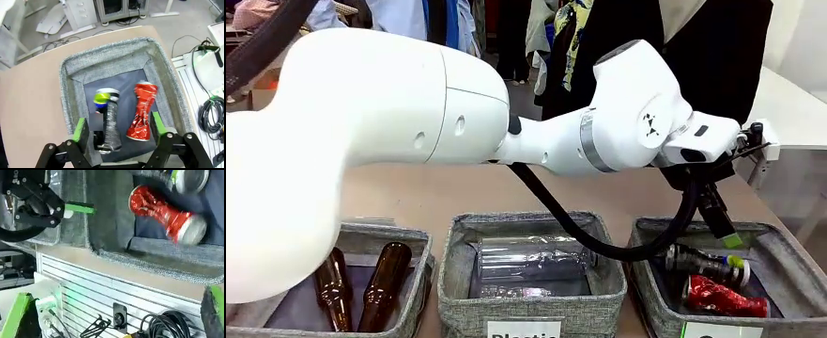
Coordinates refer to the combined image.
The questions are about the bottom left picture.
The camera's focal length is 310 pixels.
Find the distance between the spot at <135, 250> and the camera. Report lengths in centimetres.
54.9 cm.
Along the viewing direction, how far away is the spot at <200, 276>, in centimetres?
36.4 cm.
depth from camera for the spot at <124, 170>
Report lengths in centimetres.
53.6 cm.
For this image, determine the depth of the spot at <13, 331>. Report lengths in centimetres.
10.9 cm.
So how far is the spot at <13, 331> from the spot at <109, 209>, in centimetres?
46.2 cm.
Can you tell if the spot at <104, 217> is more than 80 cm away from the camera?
No.
